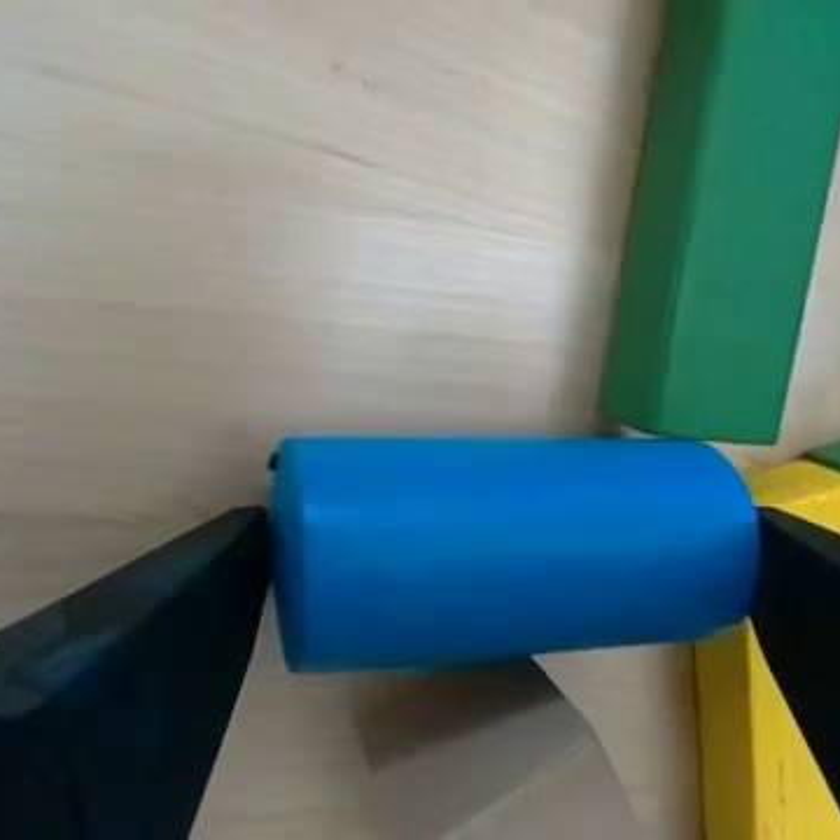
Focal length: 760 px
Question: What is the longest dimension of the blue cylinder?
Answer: 6.2 cm or so.

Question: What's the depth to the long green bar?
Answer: 10.4 cm, roughly.

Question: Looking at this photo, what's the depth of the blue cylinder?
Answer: I'd estimate 9.1 cm.

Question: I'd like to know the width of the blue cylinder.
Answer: 2.8 cm

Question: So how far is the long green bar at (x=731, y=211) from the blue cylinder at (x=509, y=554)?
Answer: Approximately 5.7 cm.

